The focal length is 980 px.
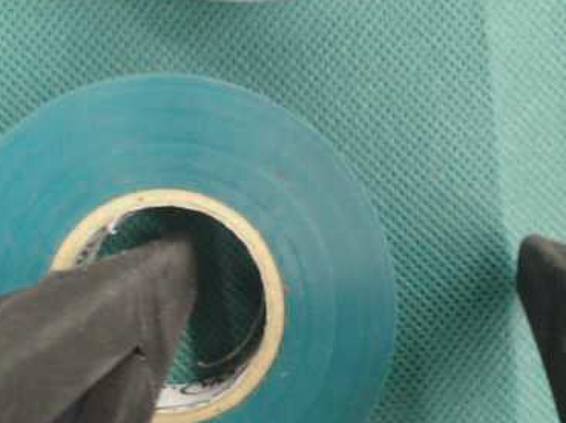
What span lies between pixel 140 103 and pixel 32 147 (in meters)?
0.02

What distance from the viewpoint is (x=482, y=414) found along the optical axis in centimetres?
17.0

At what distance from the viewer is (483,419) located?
0.557 ft

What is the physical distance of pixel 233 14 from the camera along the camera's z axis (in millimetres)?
167

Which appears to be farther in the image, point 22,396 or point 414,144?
point 414,144

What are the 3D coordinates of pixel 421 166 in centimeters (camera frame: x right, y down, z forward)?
(2.4, -0.8, 16.8)

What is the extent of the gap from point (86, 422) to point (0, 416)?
0.121 ft

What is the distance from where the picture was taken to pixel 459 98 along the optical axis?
168mm

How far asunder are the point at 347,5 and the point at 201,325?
0.06 metres

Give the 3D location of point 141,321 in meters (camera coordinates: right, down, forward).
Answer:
(-0.021, 0.017, 0.150)

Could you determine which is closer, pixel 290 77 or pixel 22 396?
pixel 22 396

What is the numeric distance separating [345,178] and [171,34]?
41 millimetres

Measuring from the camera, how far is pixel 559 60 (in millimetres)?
167

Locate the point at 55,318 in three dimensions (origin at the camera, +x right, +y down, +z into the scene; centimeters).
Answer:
(-2.8, 1.3, 12.0)

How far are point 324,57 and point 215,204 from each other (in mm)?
34

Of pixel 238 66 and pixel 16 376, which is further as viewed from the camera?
pixel 238 66

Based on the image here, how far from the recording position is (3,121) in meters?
0.17

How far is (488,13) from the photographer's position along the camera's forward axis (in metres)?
0.17

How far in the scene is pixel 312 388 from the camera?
153 mm

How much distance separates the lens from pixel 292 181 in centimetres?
15.2
